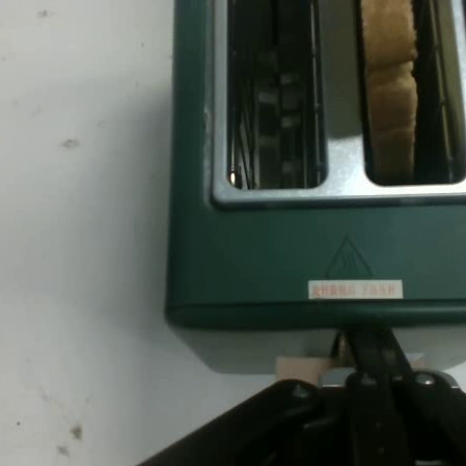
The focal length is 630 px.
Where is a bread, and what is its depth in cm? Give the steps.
Pixel: (388, 30)
Edges: (367, 92), (416, 90)
Size in the image = √((416 - 367)² + (92 - 90)²) = 49 px
Real size ≈ 1.5 cm
Depth = focal length × real size / size in the image = 630 × 1.5 / 49 = 19.3 cm
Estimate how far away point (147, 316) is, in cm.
37.1
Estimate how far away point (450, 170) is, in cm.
21.1
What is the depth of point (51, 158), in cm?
40.3
